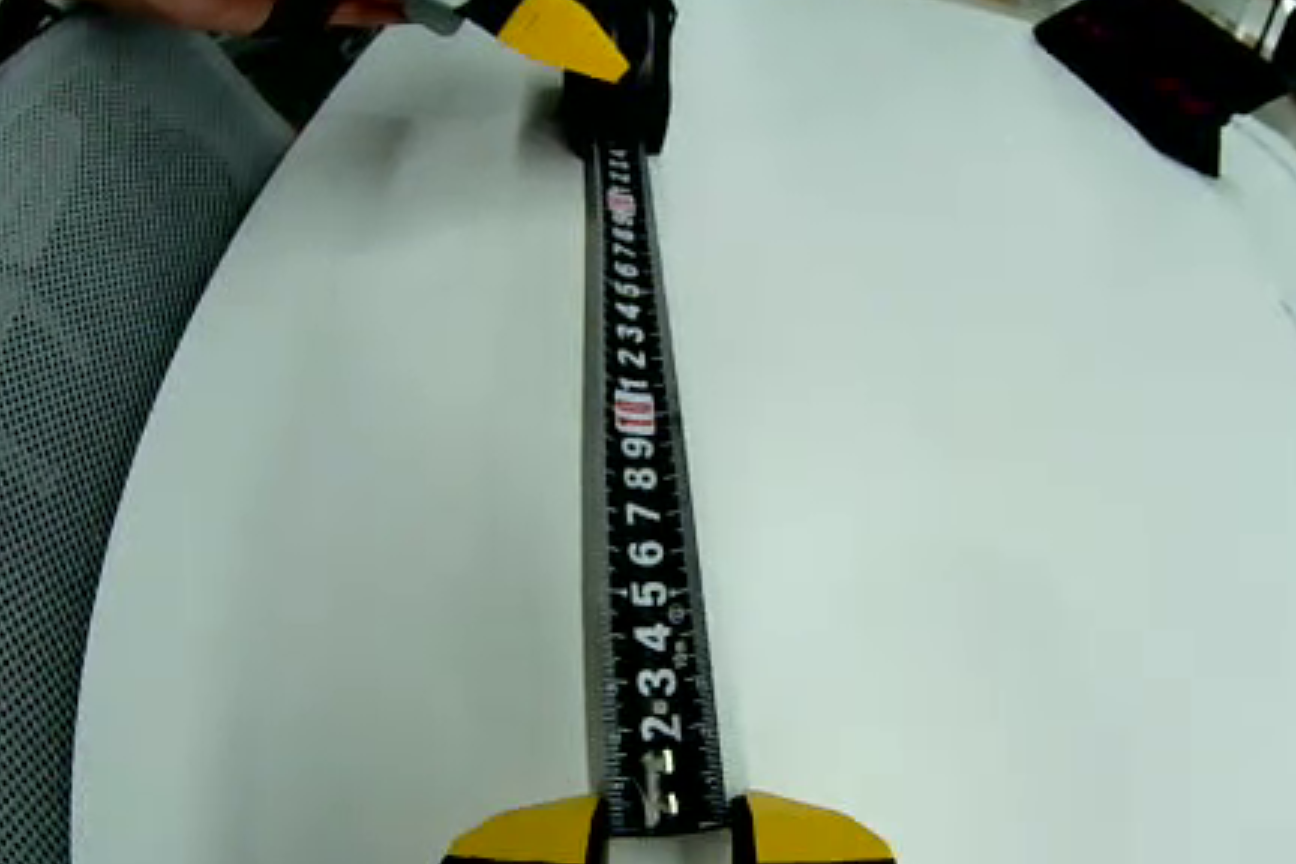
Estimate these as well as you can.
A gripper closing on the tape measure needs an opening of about 2.6 centimeters.
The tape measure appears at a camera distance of 12.3 centimeters.
